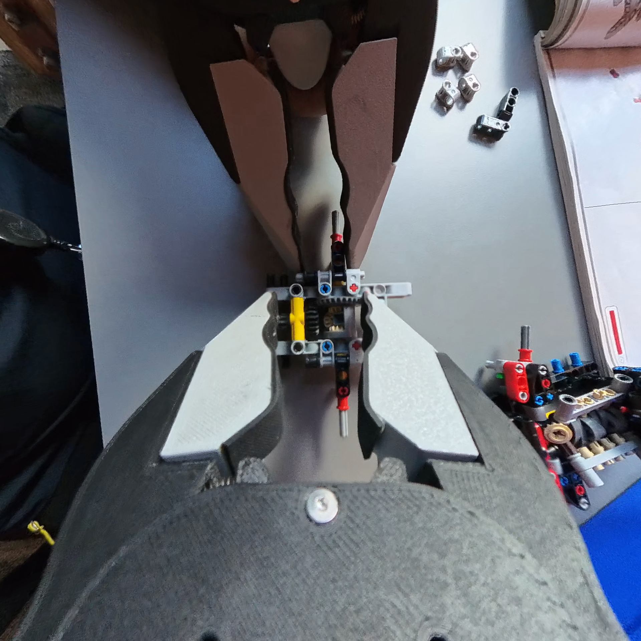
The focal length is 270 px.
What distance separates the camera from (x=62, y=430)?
0.730 ft

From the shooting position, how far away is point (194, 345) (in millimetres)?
165

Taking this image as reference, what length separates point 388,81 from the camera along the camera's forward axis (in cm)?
10.3

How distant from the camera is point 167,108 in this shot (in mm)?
173

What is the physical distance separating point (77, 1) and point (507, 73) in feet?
0.974

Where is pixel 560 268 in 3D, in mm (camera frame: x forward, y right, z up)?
(196, 175, 38)

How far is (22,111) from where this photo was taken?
0.932 ft

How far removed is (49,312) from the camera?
0.187 metres

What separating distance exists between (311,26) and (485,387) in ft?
0.701

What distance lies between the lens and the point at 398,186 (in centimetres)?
18.7

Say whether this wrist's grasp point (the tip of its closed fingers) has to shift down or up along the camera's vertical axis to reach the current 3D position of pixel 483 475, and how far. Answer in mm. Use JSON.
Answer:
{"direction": "down", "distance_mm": 48}

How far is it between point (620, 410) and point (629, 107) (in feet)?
0.745

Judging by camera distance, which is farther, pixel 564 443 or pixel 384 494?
pixel 564 443

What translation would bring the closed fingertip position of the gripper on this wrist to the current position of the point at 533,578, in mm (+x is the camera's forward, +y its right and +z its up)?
(-111, 33, -54)

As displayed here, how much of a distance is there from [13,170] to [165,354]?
18.8 centimetres

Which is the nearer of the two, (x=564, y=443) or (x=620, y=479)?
(x=564, y=443)

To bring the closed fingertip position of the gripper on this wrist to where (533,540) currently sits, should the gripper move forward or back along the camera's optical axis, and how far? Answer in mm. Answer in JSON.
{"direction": "back", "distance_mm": 104}

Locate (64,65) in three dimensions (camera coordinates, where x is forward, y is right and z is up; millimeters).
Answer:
(167, -159, 158)

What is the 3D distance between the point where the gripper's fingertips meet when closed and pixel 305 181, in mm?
84

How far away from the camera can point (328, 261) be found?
17.8cm

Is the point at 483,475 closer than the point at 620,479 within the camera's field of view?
Yes

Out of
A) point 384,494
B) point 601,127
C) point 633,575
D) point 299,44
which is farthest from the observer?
point 601,127

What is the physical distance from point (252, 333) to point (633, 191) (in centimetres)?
29.6

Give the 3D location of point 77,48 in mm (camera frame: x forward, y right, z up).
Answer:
(169, -152, 171)

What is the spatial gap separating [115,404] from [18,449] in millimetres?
117

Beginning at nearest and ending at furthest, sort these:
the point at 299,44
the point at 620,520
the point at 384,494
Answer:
the point at 384,494
the point at 299,44
the point at 620,520

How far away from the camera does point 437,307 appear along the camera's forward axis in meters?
0.184
